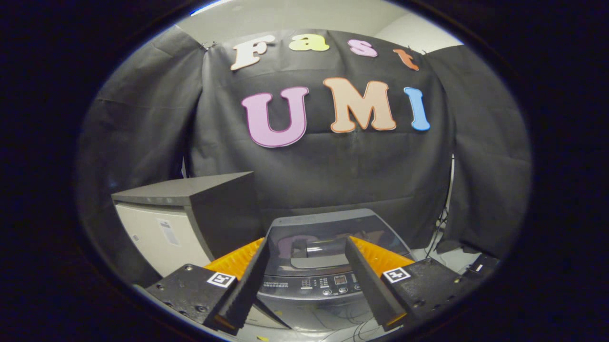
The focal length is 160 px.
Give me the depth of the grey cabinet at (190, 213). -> About 0.154 m
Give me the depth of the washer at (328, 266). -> About 0.268 m
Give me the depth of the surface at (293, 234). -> About 0.401 m
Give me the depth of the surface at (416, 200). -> About 0.675 m
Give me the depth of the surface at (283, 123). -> About 0.612 m
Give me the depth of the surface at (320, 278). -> About 0.240 m
